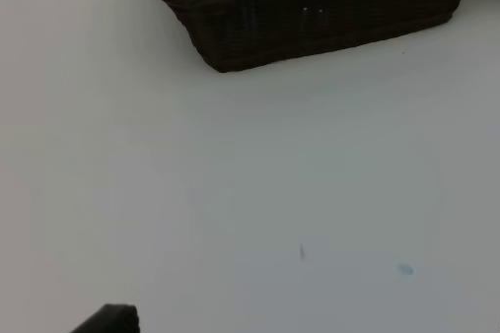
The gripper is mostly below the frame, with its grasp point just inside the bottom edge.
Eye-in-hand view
- in gripper frame, up/down to the dark basket @ (318, 5)?
- Up by 1.4 centimetres.
